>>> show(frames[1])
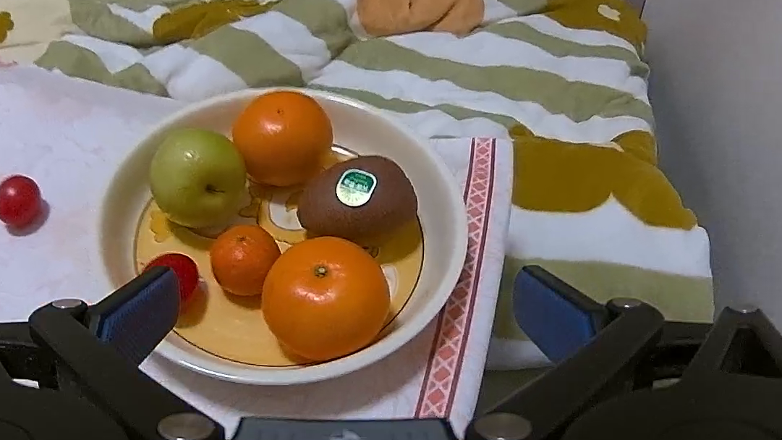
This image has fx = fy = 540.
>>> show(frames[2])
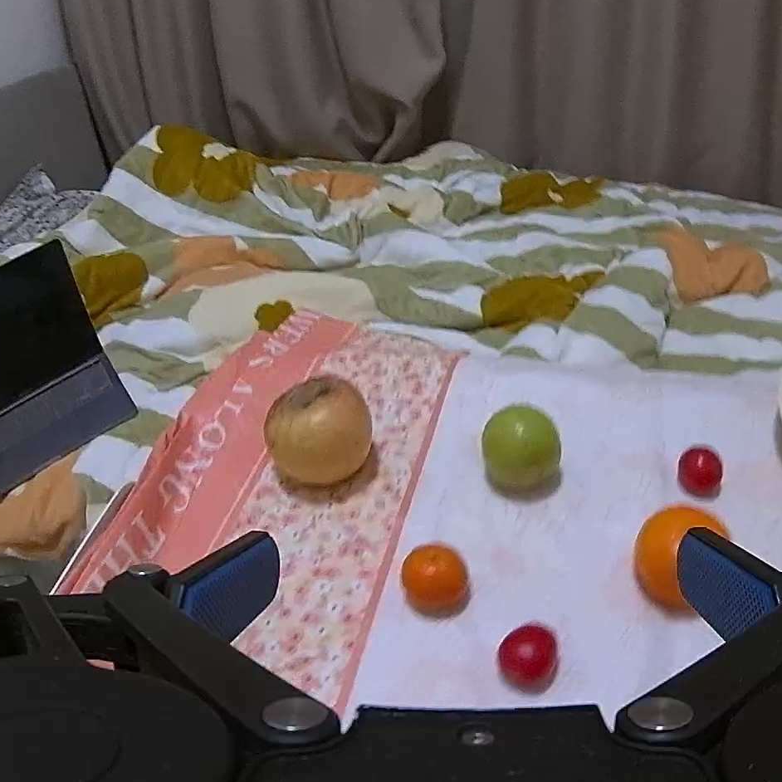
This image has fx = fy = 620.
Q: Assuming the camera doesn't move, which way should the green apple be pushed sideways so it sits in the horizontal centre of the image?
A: left
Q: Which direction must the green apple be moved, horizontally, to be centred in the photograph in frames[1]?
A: right
